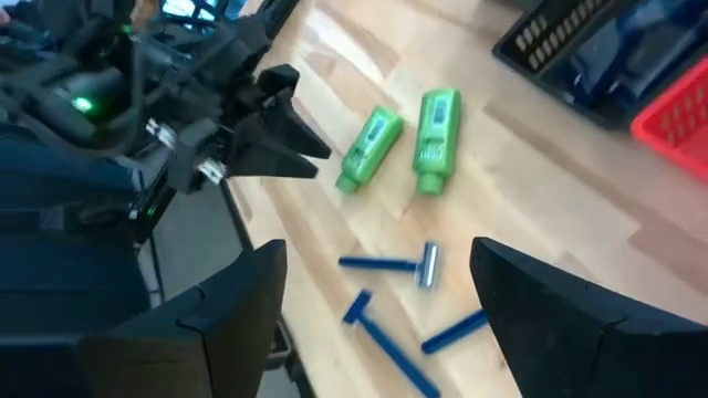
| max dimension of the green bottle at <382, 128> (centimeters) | 10 |
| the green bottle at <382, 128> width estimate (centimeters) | 3 |
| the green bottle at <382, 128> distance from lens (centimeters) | 37 |
